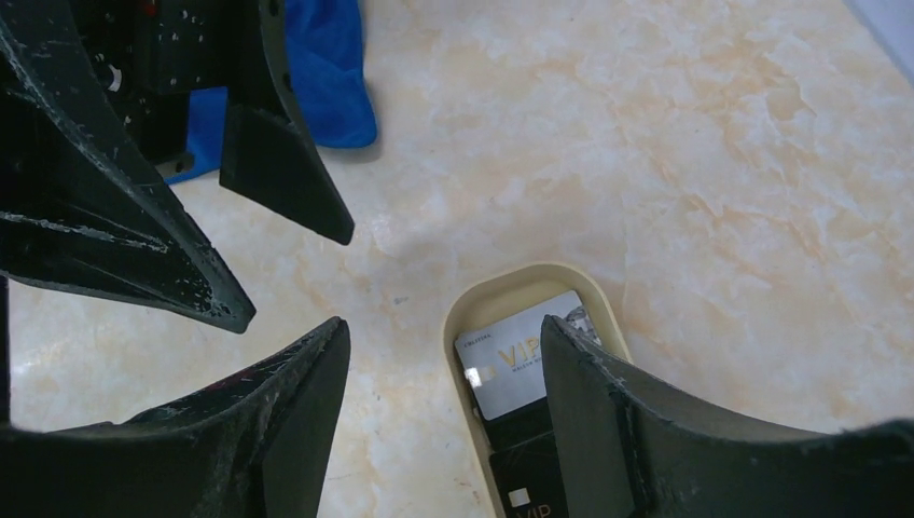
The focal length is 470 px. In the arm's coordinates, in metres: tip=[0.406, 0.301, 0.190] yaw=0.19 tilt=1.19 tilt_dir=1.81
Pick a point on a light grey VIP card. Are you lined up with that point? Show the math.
Light grey VIP card: pixel (499, 353)
Going straight down, the gripper lands at: (473, 371)
Error right in the image ≈ 0.016 m
Error up in the image ≈ 0.011 m
Image right, in the arm's axes = (cos(yaw), sin(yaw)) = (cos(0.19), sin(0.19)) = (0.982, 0.189)
Image up, in the arm's axes = (-sin(yaw), cos(yaw)) = (-0.189, 0.982)
Move = error right × image right + error up × image up = 0.016 × (0.982, 0.189) + 0.011 × (-0.189, 0.982) = (0.014, 0.014) m
Target = tip + move = (0.406, 0.301) + (0.014, 0.014) = (0.420, 0.315) m
Length of the move = √(0.014² + 0.014²) = 0.01980 m
Lined up (within 0.02 m)? 0.01980 < 0.02, so yes
